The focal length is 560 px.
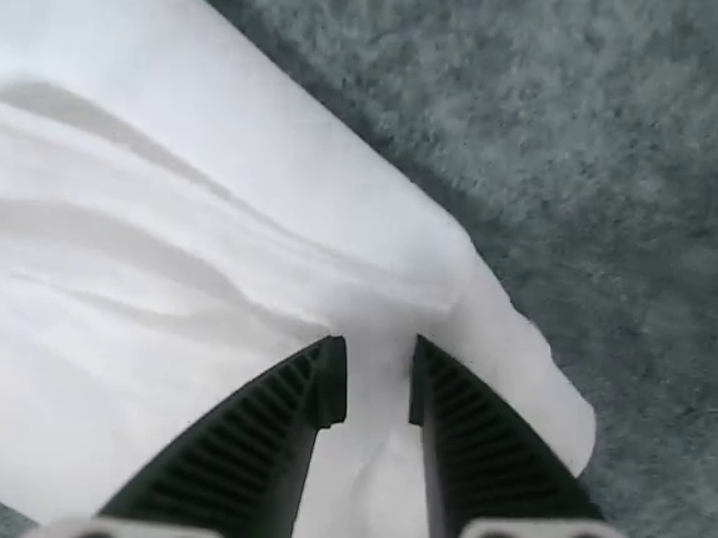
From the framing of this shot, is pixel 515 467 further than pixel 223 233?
No

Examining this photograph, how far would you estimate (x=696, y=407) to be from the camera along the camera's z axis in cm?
13.7

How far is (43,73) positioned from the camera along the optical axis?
109 millimetres

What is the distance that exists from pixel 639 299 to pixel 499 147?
0.049 m

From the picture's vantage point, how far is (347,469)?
0.142 m

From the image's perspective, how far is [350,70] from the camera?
109 millimetres

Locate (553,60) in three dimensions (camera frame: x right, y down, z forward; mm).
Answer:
(37, -40, 107)

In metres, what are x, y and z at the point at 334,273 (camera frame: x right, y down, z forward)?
(-0.005, 0.001, 0.123)

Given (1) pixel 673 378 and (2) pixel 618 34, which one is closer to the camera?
(2) pixel 618 34

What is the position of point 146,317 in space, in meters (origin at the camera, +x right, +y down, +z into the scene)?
(-0.048, 0.011, 0.130)

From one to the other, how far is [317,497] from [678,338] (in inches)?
3.79

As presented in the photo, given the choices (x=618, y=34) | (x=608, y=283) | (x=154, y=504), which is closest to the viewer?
(x=154, y=504)

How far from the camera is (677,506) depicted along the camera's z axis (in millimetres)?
150

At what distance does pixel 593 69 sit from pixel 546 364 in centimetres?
6.4

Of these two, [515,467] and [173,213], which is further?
[173,213]

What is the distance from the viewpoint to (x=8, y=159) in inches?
4.53

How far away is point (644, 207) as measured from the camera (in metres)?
0.118

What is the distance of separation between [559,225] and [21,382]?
0.419 ft

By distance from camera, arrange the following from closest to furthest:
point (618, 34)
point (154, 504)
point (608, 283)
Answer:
1. point (154, 504)
2. point (618, 34)
3. point (608, 283)

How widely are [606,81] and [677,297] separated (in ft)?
0.171

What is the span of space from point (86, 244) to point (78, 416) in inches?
1.74

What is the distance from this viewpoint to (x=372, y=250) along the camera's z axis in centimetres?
12.0

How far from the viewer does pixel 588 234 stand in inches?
4.75
